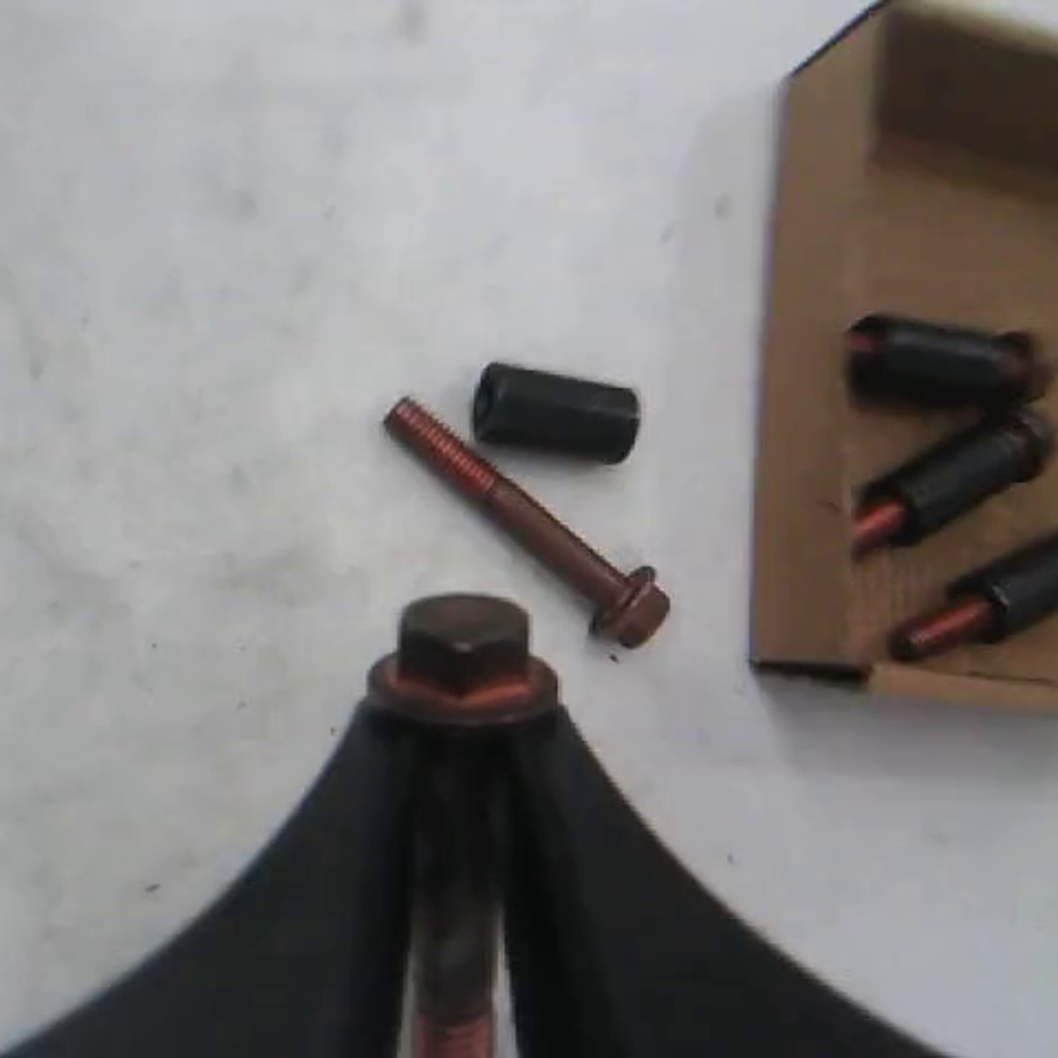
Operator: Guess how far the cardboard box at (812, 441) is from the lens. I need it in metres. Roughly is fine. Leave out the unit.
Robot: 0.24
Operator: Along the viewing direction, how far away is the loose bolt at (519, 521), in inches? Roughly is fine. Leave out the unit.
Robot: 9
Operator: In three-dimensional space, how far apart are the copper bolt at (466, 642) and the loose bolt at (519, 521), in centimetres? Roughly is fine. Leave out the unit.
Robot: 13
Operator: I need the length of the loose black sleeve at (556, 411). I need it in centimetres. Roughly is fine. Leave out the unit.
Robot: 4
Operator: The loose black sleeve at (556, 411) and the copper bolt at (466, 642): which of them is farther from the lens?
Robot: loose black sleeve
